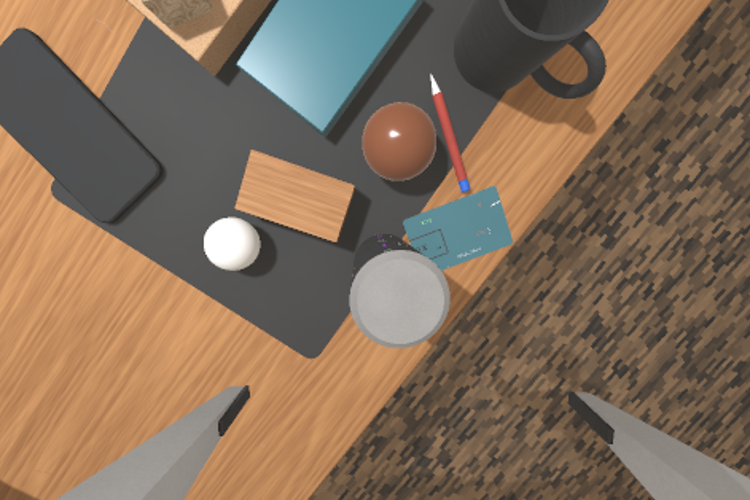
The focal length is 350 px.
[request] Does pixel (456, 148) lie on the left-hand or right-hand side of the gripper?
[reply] Right.
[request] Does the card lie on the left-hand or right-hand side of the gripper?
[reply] Right.
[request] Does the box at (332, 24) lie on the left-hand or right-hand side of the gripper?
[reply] Left.
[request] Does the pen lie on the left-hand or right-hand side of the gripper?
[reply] Right.
